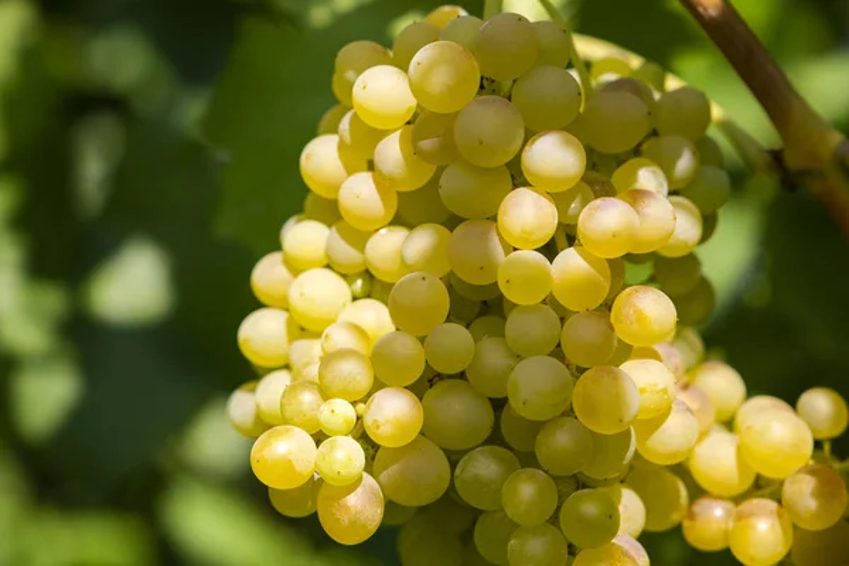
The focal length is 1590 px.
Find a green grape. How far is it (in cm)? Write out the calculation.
Position in the image: (412, 473)
Edges: (374, 470), (450, 474)
Size in the image = √((450 - 374)² + (474 - 470)²) = 76 px
True size ≈ 1.6 cm
Distance = focal length · true size / size in the image = 1590 · 1.6 / 76 = 33.5 cm
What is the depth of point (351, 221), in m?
0.354
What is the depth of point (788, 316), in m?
0.466
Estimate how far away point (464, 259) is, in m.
0.336
